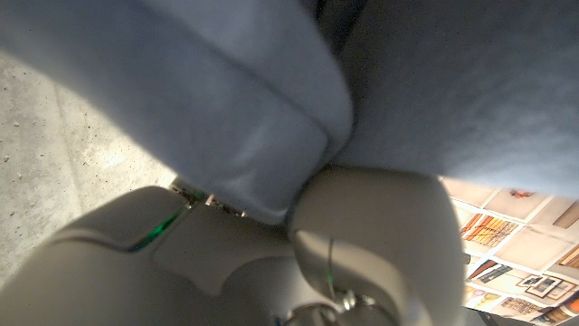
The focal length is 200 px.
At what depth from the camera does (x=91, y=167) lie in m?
0.49

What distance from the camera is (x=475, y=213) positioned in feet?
2.05

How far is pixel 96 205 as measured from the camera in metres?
0.54

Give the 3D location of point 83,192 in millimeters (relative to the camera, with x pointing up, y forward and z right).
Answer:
(-54, 485, -488)

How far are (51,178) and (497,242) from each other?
122.9 cm

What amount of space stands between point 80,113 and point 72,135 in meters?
0.04

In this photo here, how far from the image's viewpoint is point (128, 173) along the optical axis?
63.2 centimetres

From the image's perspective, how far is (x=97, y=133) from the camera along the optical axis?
18.79 inches

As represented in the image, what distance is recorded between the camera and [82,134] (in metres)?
0.44

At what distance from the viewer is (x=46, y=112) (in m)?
0.36

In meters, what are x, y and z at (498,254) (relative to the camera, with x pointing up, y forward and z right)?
(-0.279, 0.700, 0.741)

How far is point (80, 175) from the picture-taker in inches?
18.30

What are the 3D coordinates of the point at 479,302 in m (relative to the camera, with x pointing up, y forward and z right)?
(-0.506, 0.822, 0.796)

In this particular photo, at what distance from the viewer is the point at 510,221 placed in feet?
2.08

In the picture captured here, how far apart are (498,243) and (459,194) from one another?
0.27 metres
